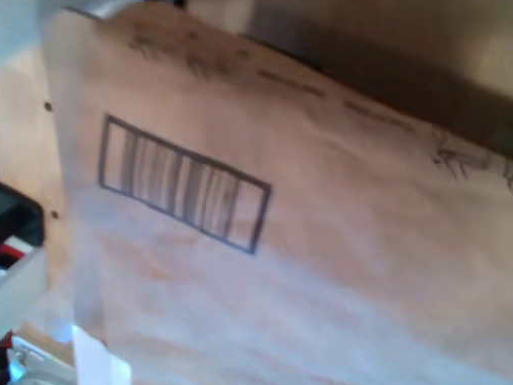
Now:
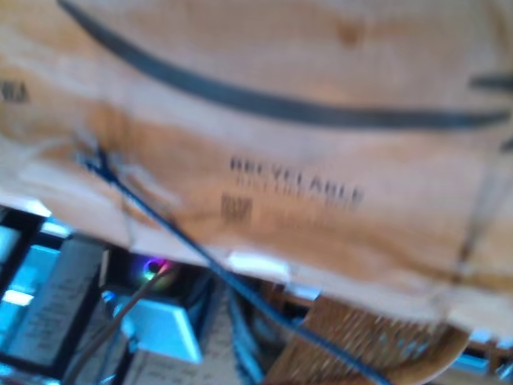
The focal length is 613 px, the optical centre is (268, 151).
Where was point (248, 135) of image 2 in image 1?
out of view
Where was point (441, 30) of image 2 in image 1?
out of view
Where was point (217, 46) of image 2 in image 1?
out of view
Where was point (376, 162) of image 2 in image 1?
out of view
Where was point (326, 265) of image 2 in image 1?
out of view
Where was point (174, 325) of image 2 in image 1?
out of view
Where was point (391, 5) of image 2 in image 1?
out of view
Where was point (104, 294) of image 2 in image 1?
out of view
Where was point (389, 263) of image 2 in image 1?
out of view
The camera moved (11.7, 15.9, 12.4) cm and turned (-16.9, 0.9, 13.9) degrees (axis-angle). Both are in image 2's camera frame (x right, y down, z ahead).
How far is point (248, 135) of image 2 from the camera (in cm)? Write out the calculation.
Same point in image 1: out of view, so can't triangulate
Depth by eye: about 41.2 cm
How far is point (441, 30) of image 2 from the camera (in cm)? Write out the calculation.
Same point in image 1: out of view, so can't triangulate
Depth by eye: about 32.2 cm
